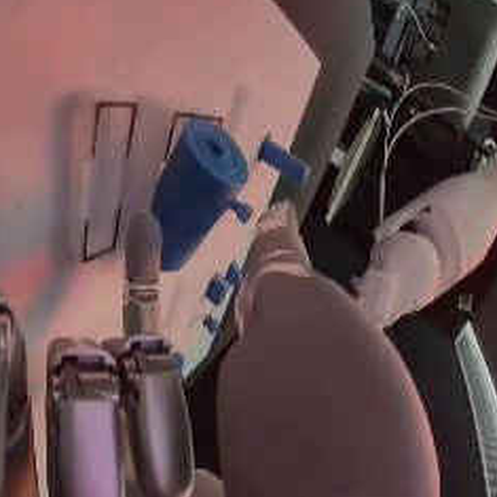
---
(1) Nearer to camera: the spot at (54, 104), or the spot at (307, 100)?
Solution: spot at (54, 104)
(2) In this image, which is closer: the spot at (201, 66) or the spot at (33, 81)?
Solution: spot at (33, 81)
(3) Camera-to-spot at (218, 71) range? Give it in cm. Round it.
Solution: 15
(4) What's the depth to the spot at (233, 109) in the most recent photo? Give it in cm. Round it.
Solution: 18
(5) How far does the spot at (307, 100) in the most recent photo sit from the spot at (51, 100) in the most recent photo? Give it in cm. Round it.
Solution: 28
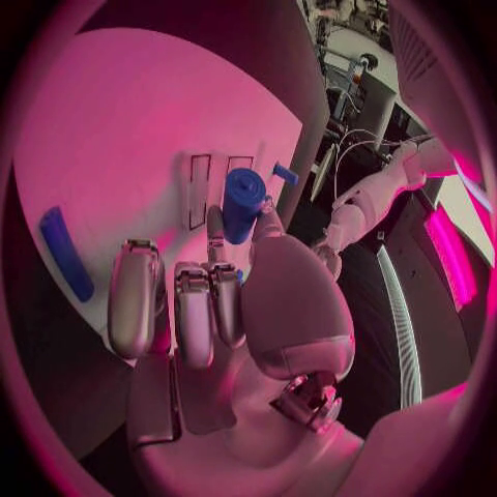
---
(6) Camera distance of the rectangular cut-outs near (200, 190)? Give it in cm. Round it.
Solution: 11
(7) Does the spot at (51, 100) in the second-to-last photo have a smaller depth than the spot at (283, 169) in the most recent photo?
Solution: Yes.
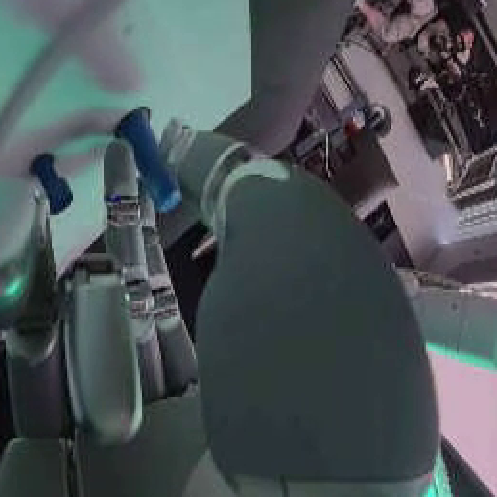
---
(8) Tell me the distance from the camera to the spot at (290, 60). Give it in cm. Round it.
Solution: 21
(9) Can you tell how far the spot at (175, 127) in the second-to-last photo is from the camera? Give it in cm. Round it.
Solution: 8
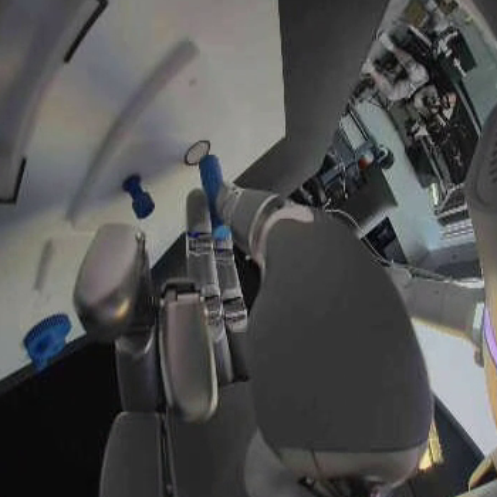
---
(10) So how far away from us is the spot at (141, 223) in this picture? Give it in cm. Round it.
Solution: 15
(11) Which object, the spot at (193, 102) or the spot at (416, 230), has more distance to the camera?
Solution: spot at (416, 230)
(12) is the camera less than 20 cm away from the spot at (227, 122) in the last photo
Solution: Yes.
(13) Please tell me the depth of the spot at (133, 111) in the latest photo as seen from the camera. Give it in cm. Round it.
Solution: 7
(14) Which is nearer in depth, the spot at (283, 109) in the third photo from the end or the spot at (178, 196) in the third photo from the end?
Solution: spot at (178, 196) in the third photo from the end
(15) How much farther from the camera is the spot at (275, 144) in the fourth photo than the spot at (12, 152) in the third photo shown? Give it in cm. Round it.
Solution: 15
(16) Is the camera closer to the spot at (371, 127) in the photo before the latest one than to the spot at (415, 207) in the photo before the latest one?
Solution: Yes.
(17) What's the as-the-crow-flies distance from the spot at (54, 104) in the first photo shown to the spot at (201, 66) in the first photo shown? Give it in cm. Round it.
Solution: 8
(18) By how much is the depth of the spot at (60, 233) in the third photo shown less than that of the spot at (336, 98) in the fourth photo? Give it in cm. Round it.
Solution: 6
